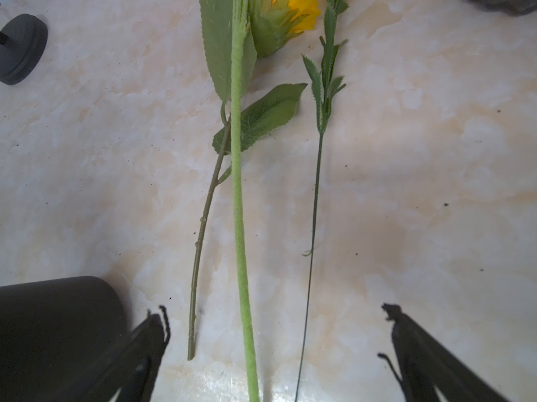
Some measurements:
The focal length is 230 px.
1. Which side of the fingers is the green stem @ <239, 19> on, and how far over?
Left: 28 millimetres
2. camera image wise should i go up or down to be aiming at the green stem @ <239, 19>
Up
